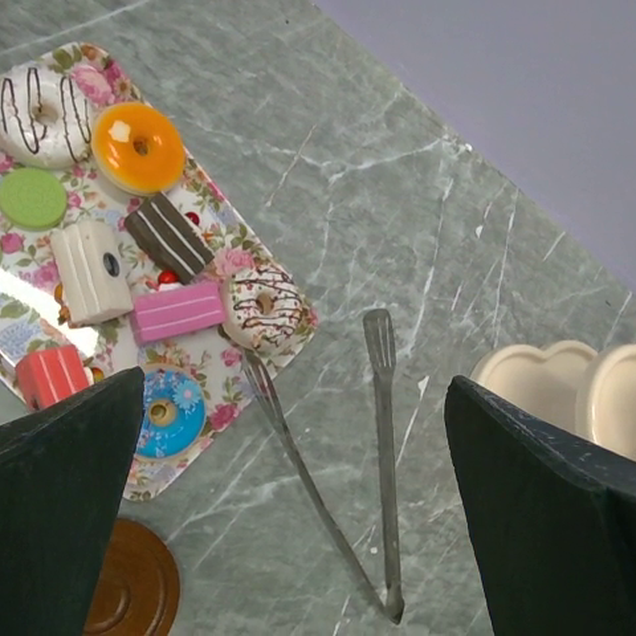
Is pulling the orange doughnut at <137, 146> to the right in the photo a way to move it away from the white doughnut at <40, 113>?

yes

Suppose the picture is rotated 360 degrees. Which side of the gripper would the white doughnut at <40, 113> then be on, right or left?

left

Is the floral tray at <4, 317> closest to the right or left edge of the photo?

left

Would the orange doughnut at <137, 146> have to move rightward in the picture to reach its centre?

yes

